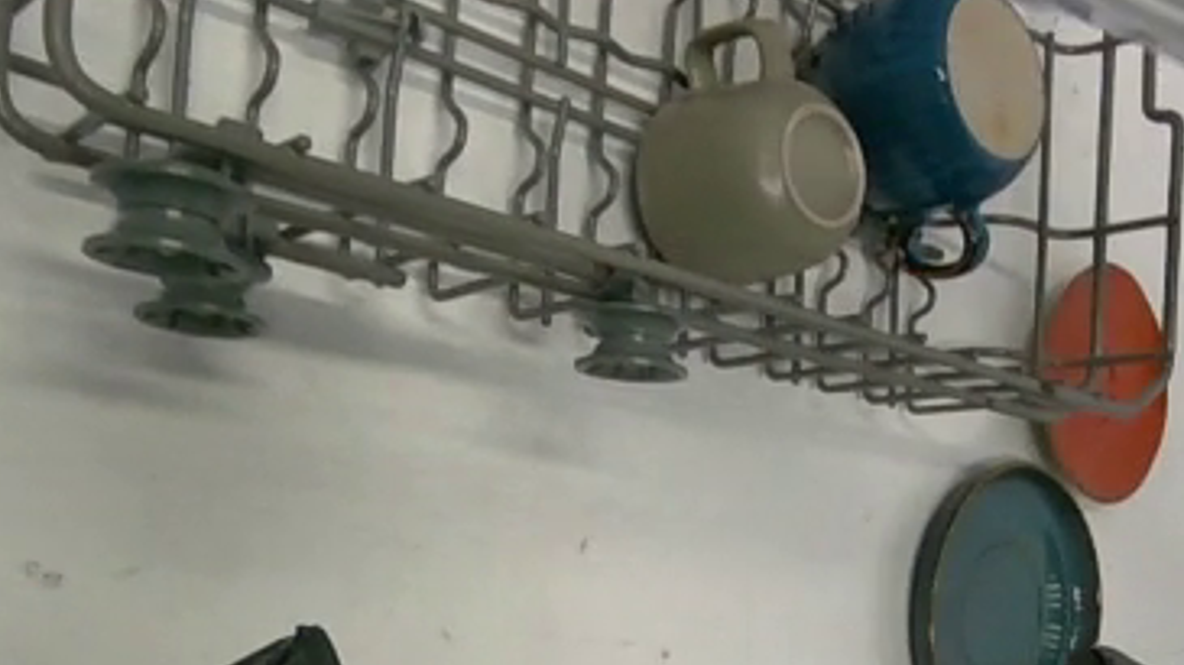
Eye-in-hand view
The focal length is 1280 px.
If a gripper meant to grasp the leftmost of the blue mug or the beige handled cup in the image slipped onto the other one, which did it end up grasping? the blue mug
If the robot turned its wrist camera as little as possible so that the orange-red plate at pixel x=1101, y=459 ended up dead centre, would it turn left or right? right
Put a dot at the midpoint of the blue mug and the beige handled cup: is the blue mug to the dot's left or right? right
